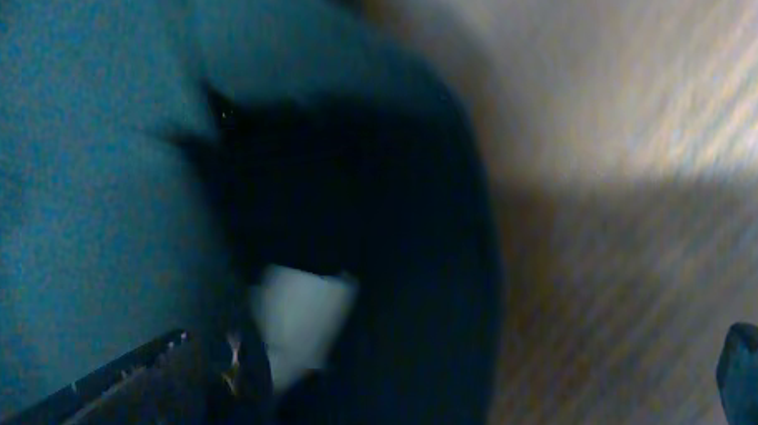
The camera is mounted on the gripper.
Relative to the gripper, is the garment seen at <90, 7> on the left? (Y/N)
Y

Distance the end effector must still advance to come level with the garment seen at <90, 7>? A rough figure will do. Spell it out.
Five centimetres

